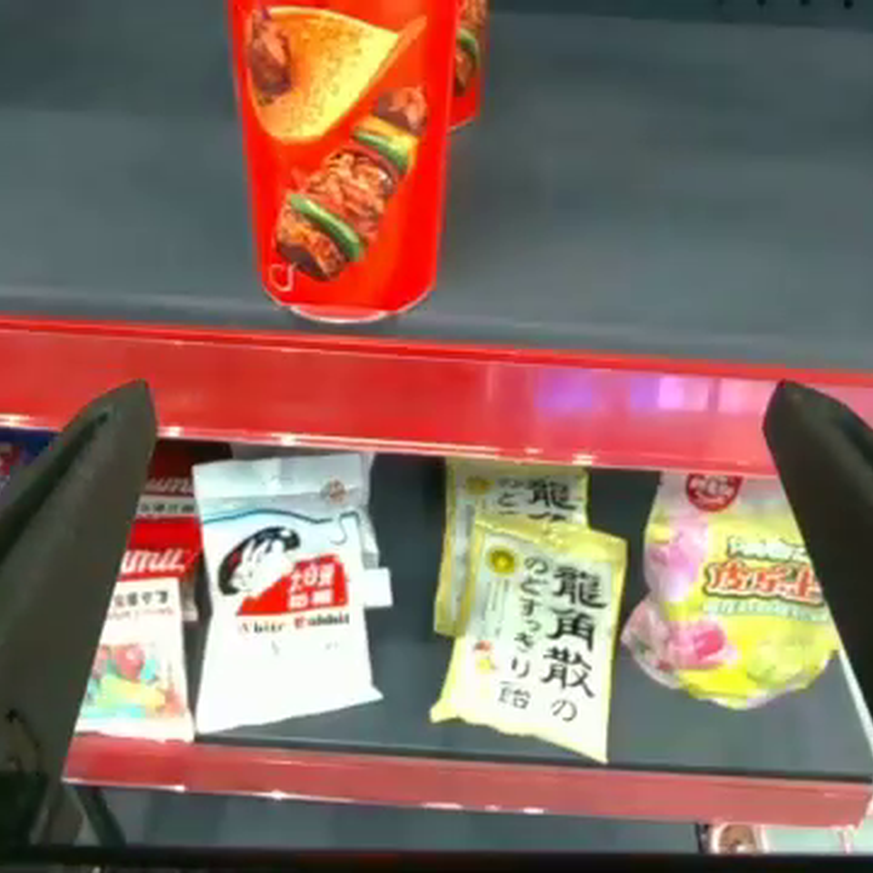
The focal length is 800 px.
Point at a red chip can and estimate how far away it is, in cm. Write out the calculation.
Pixel: (345, 146)
Endpoints: (246, 161), (444, 161)
Size in the image = 444 - 246 = 198 px
Real size ≈ 6.0 cm
Depth = focal length * real size / size in the image = 800 * 6.0 / 198 = 24.2 cm
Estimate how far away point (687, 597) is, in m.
0.571
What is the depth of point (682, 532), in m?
0.549
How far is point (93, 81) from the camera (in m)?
0.400
